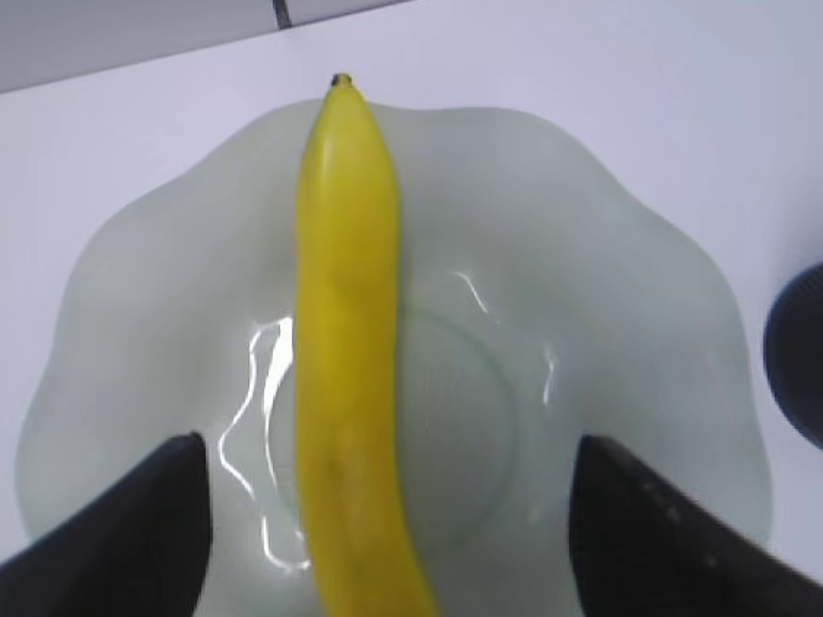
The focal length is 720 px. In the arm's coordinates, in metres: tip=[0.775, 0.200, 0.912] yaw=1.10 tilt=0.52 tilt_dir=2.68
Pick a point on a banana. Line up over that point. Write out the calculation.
Banana: at (380, 606)
Going straight down, the gripper lands at: (382, 461)
Gap right in the image ≈ -0.001 m
Gap up in the image ≈ -0.041 m
Image right, in the arm's axes = (cos(yaw), sin(yaw)) = (cos(1.10), sin(1.10)) = (0.454, 0.891)
Image up, in the arm's axes = (-sin(yaw), cos(yaw)) = (-0.891, 0.454)
Move = gap right · image right + gap up · image up = -0.001 · (0.454, 0.891) + (-0.041) · (-0.891, 0.454) = (0.036, -0.020) m
Goal = tip + move = (0.775, 0.200) + (0.036, -0.020) = (0.811, 0.180) m
Distance to move = √(0.036² + (-0.020)²) = 0.041 m
Lined up before moving (within 0.02 m)? 0.041 ≥ 0.02, so no
